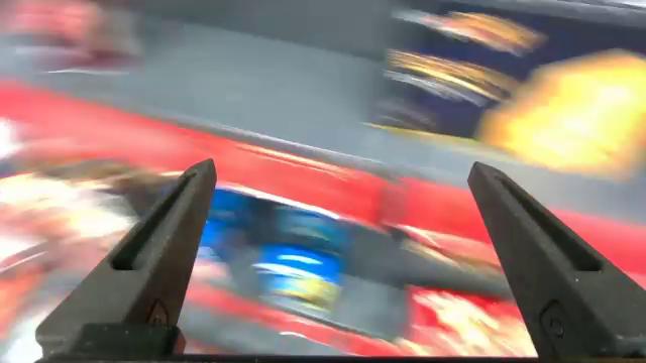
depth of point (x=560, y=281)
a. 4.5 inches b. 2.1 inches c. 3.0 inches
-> c.
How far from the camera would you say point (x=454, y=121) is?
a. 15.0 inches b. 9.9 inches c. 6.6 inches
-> b.
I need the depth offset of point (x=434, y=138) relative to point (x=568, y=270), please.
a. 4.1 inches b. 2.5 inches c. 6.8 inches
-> c.
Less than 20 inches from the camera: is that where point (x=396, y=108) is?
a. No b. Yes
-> b.
